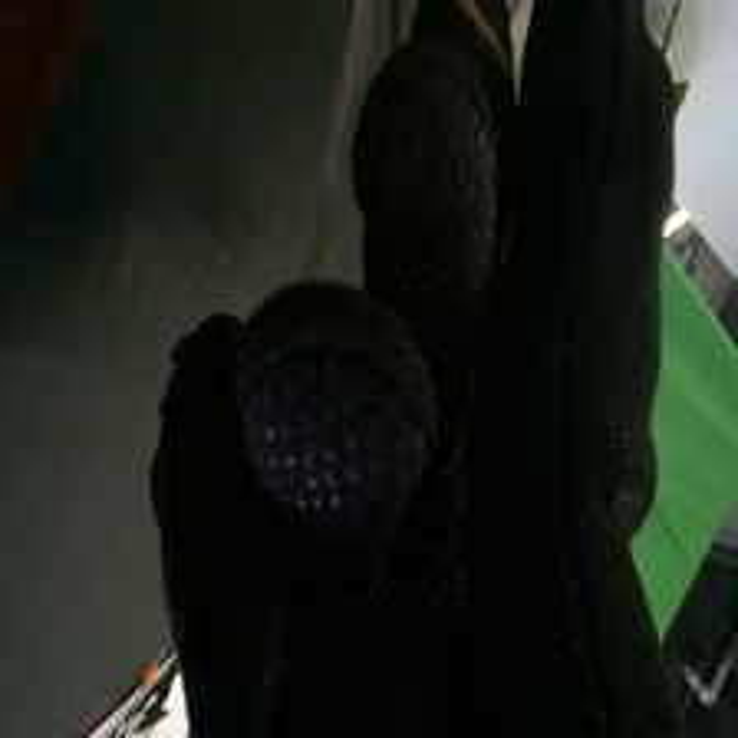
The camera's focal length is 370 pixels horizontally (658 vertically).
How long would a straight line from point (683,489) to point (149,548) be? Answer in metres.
I get 1.426 metres.
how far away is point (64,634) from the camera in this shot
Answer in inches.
It's about 5.9 inches away.
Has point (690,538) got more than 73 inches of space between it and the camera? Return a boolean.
false
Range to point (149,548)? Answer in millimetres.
Somewhere near 176 millimetres.
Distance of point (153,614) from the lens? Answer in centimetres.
20.1 centimetres or so.
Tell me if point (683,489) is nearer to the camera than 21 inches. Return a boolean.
false
